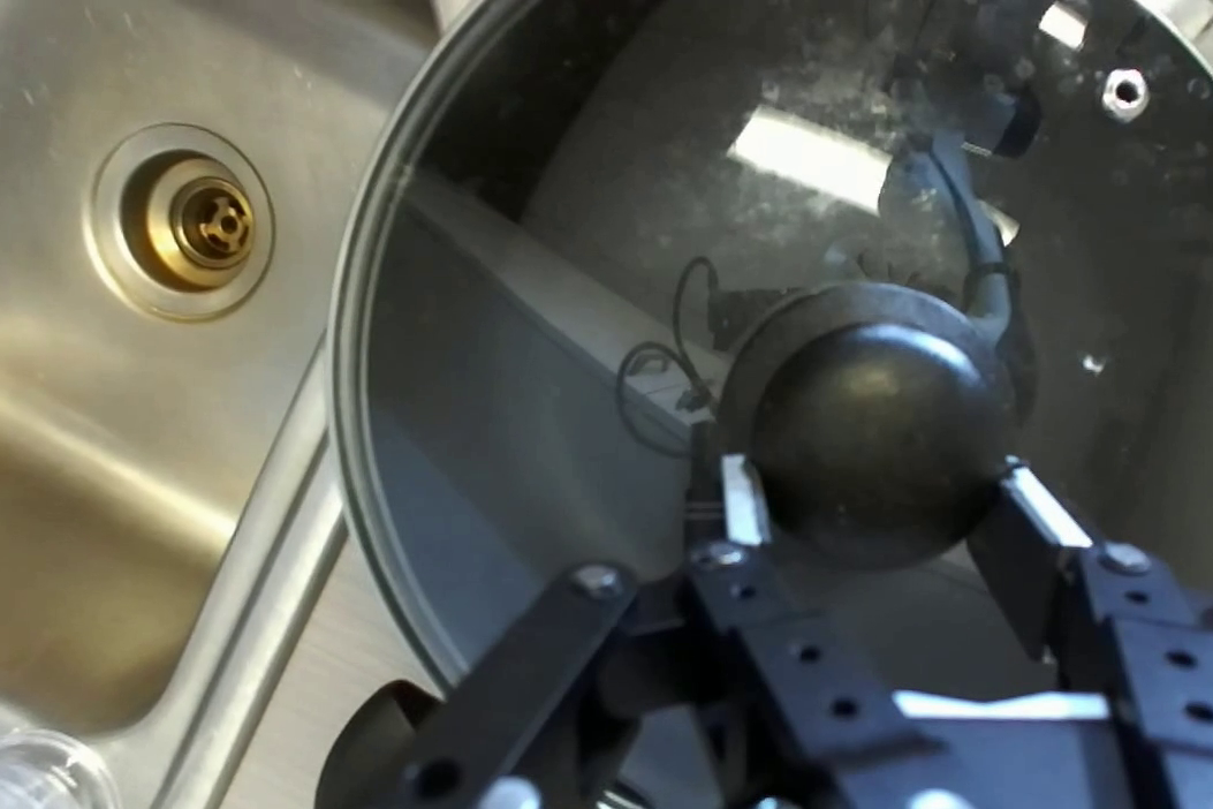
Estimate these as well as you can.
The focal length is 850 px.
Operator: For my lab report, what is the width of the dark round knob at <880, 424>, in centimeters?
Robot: Somewhere near 4.7 centimeters.
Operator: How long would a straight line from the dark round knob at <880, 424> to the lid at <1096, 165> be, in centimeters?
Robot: roughly 9.3 centimeters
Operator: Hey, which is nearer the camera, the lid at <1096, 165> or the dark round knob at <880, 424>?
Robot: The dark round knob is the nearer one.
